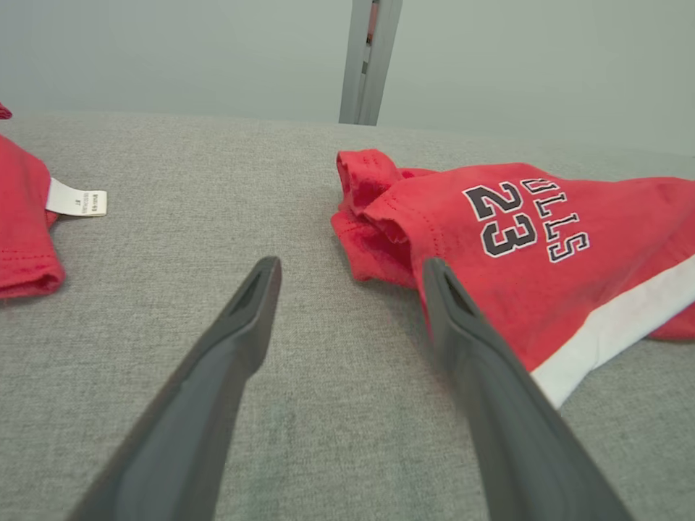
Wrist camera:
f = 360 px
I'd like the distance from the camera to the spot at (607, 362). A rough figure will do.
approx. 0.19 meters
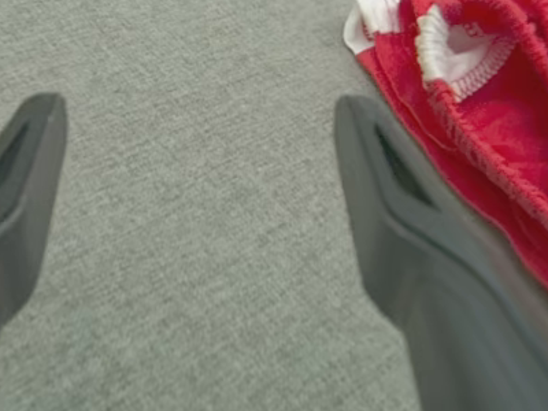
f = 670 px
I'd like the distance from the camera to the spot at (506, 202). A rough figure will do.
approx. 0.20 meters
